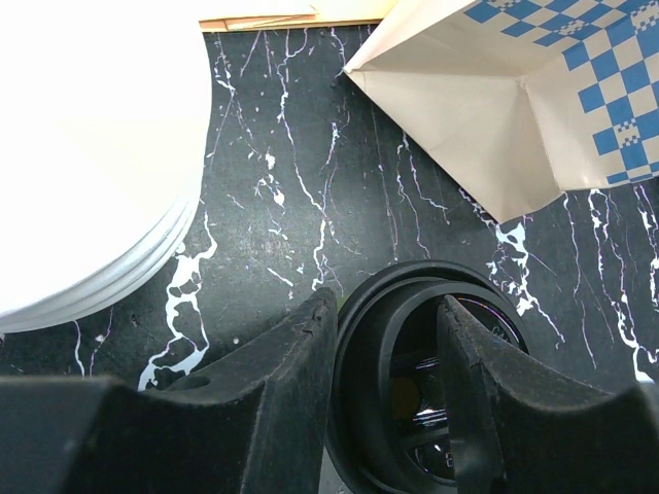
From the end effector fingertips to the black lid at (x=408, y=381) it is 2.7 cm.
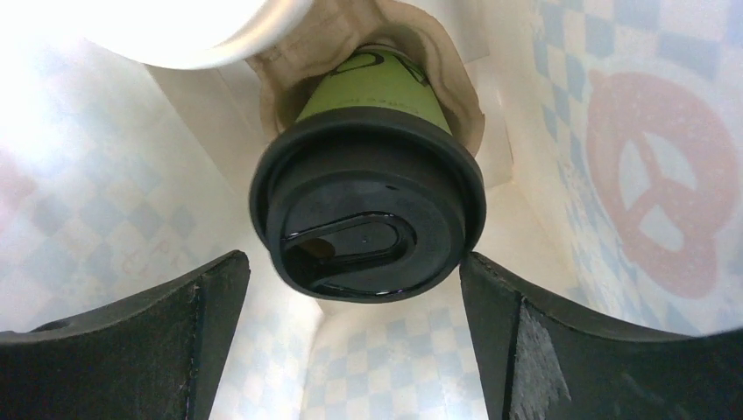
From the end effector fingertips to the takeout coffee at (x=372, y=96) it is 6.2 cm.
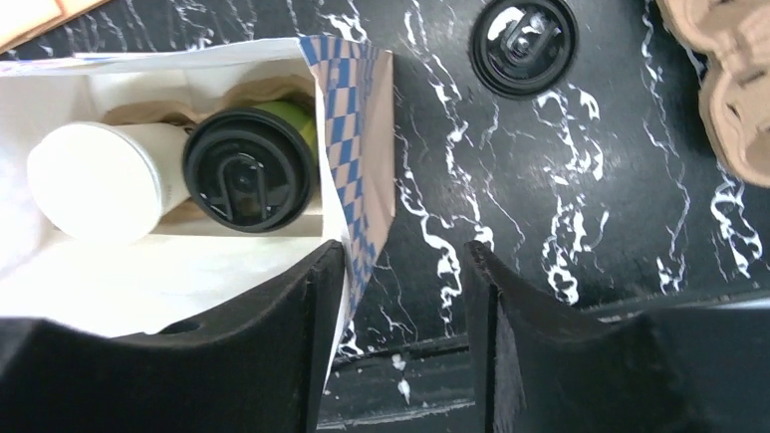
From the end effector fingertips to the takeout coffee it is 16.9 cm.
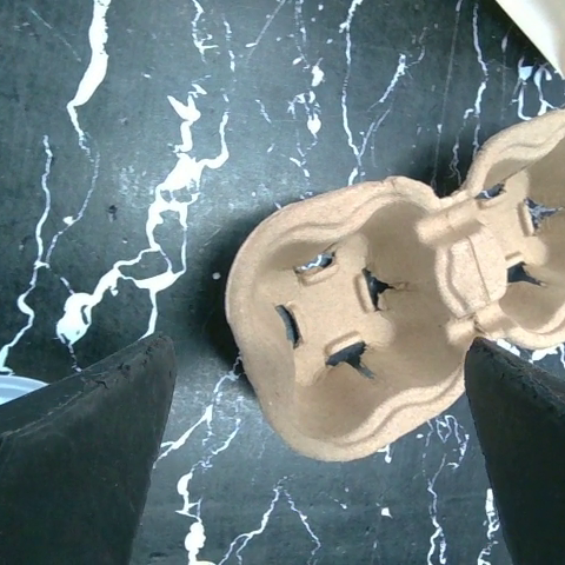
From the end effector fingertips to the pulp cup carrier it is 9.1 cm.
